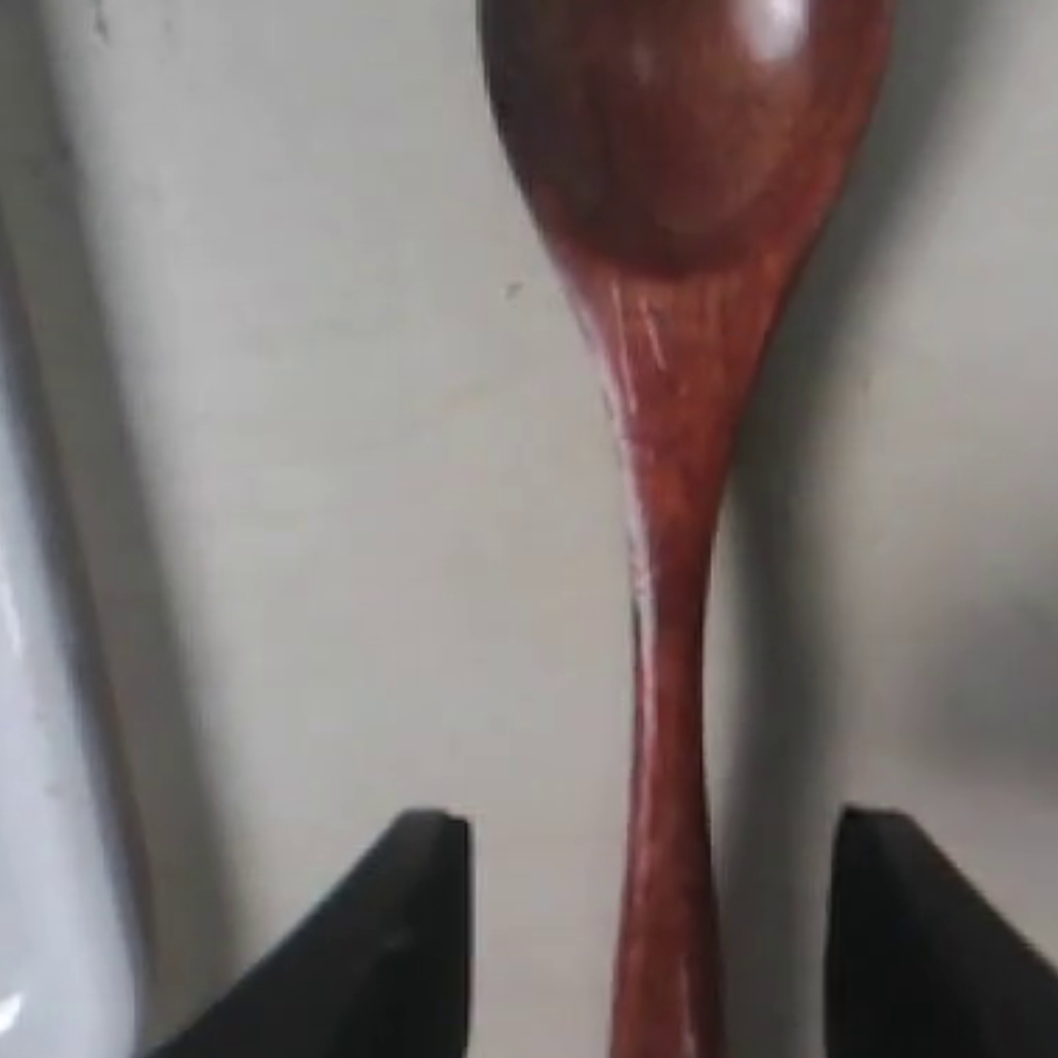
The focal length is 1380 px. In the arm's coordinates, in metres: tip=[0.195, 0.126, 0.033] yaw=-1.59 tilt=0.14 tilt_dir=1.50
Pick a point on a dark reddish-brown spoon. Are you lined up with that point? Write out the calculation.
Dark reddish-brown spoon: pixel (673, 488)
Going straight down, the gripper lands at: (693, 747)
Error right in the image ~ -0.004 m
Error up in the image ~ 0.027 m
Image right, in the arm's axes = (cos(yaw), sin(yaw)) = (cos(-1.59), sin(-1.59)) = (-0.019, -1.000)
Image up, in the arm's axes = (-sin(yaw), cos(yaw)) = (1.000, -0.019)
Move = error right * image right + error up * image up = -0.004 * (-0.019, -1.000) + 0.027 * (1.000, -0.019) = (0.027, 0.003) m
Target = tip + move = (0.195, 0.126) + (0.027, 0.003) = (0.222, 0.129) m
Distance to move = sqrt(0.027**2 + 0.003**2) = 0.027 m
Lined up (within 0.02 m)? 0.027 >= 0.02, so no
